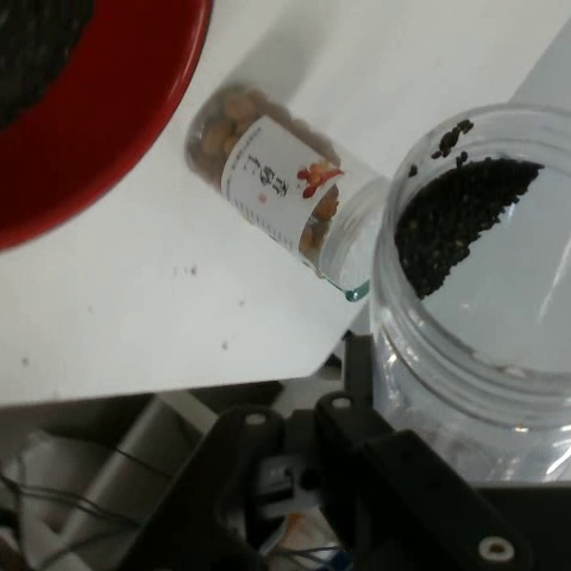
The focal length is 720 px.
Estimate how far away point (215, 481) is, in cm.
11.8
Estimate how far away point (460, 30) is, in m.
0.613
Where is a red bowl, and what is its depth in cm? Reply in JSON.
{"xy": [102, 113], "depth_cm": 28.0}
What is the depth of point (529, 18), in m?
0.731
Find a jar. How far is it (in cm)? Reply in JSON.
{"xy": [289, 179], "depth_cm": 37.8}
